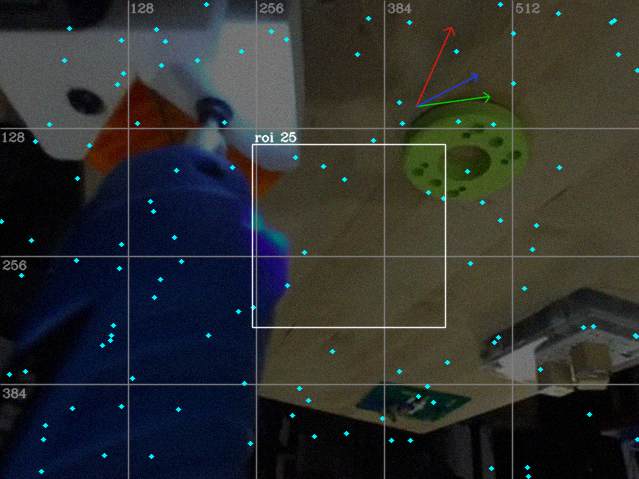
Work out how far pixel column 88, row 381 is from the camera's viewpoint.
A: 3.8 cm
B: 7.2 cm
B
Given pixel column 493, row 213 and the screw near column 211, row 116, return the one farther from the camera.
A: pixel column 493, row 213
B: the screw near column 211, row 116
A
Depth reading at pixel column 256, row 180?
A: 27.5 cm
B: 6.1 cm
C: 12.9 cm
C
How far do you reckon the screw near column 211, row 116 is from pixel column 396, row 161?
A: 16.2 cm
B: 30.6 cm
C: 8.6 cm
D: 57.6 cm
B
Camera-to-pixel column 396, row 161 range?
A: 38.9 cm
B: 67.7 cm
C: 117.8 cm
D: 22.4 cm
A
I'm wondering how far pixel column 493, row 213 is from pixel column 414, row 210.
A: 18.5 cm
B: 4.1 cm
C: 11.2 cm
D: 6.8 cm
D
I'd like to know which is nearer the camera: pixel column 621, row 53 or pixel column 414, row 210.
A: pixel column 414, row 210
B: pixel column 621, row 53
B
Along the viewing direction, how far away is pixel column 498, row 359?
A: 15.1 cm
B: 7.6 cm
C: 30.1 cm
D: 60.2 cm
D
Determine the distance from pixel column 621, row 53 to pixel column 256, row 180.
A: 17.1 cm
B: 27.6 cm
B
